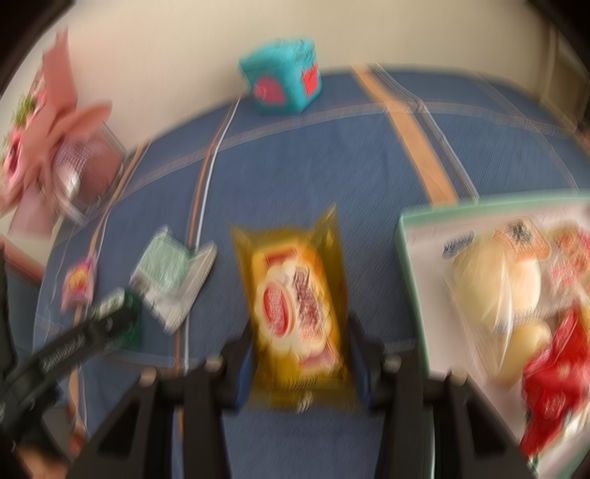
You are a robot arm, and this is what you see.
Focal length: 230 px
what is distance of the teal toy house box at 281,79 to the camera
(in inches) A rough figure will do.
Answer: roughly 9 in
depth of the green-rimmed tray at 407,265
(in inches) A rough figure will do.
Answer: roughly 4 in
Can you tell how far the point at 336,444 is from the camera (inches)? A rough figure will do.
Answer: roughly 3 in
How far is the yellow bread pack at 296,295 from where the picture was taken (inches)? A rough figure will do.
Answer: roughly 4 in
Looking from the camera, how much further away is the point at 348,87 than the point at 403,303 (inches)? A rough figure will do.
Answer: roughly 6 in
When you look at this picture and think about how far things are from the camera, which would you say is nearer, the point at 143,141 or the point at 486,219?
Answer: the point at 486,219
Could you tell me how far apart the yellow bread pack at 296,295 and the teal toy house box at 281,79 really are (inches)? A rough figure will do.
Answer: roughly 10 in
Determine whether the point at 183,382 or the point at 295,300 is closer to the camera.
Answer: the point at 183,382
